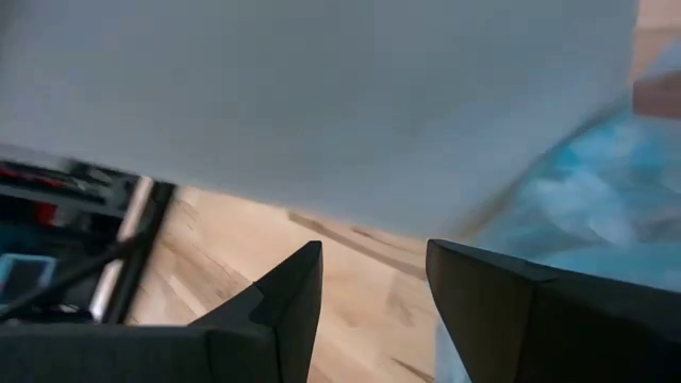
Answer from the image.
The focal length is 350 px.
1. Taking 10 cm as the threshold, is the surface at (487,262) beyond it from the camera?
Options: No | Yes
No
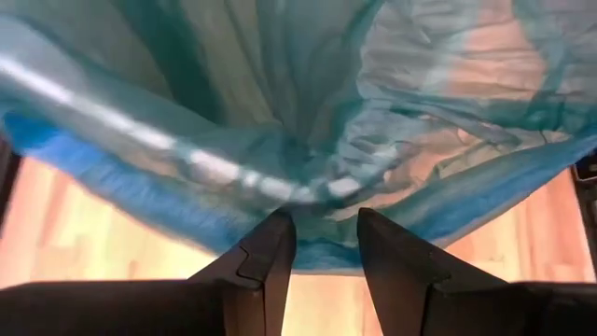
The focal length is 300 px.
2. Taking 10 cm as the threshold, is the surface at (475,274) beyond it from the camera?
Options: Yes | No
No
